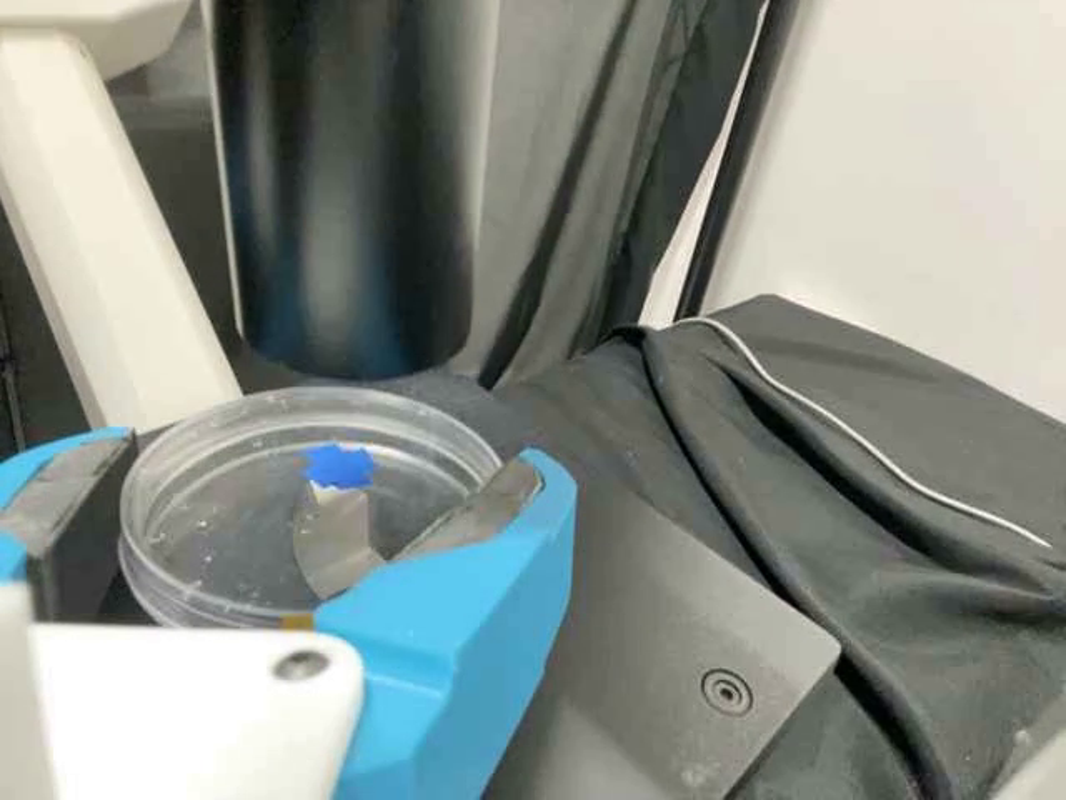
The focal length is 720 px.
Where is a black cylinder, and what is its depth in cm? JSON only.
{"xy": [353, 100], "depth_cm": 10.9}
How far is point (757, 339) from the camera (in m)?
0.750
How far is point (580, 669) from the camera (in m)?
0.186
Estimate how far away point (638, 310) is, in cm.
100.9
